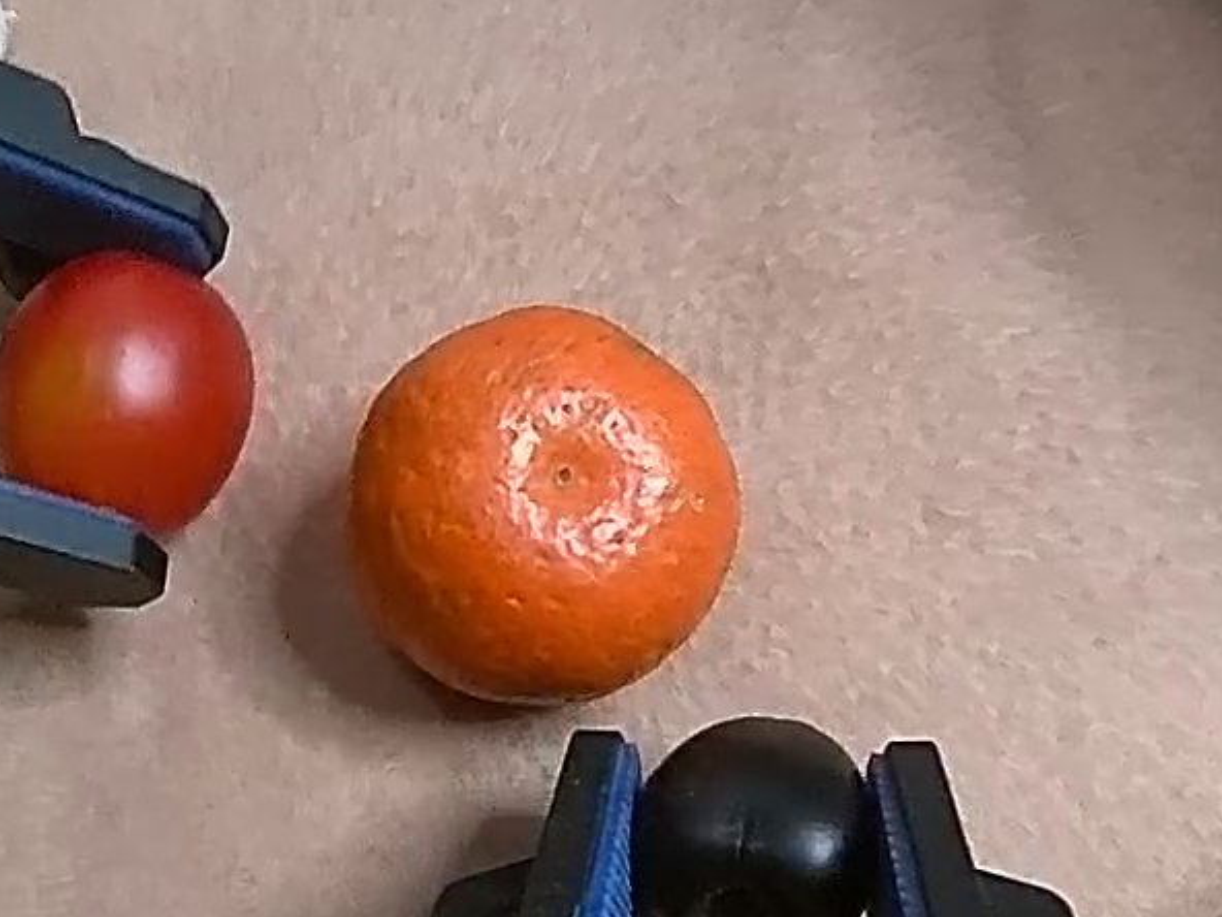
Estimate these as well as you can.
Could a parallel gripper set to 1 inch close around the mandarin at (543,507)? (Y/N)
N
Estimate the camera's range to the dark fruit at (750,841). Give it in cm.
11.1
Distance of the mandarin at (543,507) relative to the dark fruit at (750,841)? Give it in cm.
3.6
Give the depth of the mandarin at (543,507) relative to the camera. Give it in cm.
11.8
